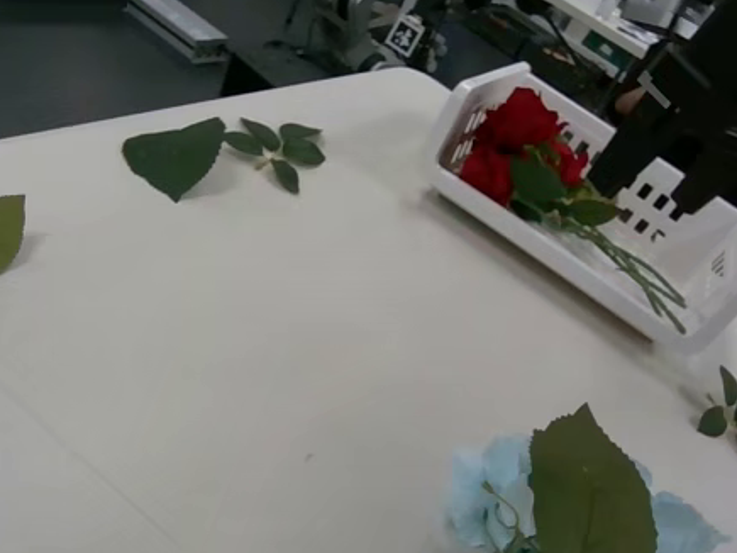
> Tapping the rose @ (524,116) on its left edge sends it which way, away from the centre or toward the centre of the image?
away from the centre
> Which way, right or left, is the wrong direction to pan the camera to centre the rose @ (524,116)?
left
